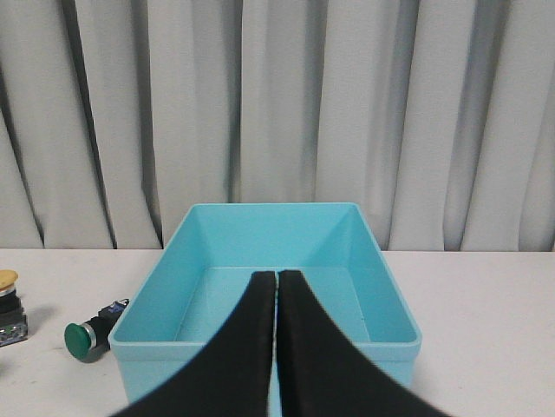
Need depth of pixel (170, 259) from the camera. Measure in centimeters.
47.8 cm.

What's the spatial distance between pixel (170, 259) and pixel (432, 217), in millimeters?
411 mm.

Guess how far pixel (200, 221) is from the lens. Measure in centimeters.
60.8 cm.

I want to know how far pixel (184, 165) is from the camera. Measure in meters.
0.622 m.

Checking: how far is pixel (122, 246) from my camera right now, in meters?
0.683 m.

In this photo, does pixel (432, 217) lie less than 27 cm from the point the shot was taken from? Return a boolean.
False

